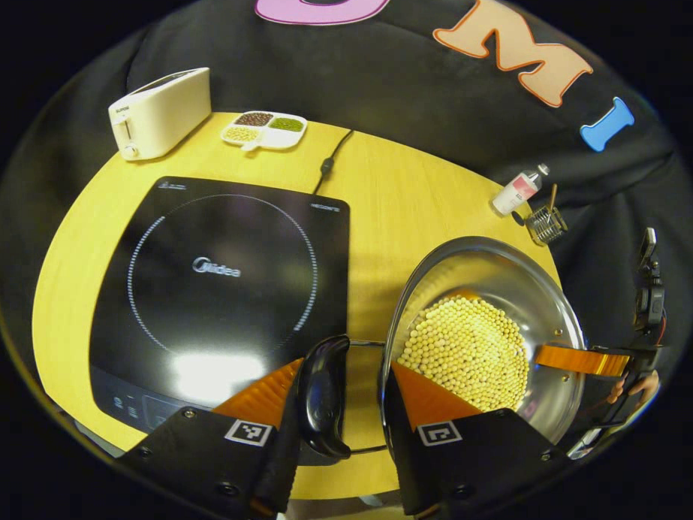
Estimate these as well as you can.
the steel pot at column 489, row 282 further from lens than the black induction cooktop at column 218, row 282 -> yes
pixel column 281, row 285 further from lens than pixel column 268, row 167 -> no
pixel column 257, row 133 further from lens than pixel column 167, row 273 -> yes
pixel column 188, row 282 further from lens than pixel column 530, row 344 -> no
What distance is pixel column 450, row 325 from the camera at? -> around 208 millimetres
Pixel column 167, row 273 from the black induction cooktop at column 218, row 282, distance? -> around 54 millimetres
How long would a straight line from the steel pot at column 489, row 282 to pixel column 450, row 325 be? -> around 71 millimetres
